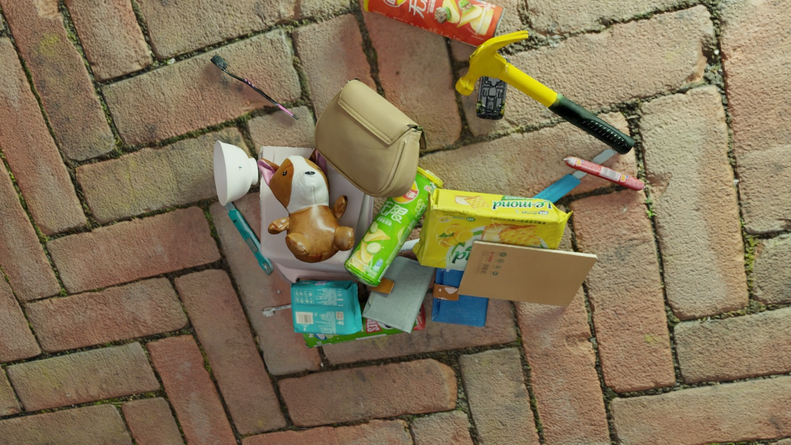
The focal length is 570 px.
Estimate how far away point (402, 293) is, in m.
1.012
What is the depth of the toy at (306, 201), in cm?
95.6
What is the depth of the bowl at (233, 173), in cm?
103.9
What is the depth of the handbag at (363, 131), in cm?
94.7
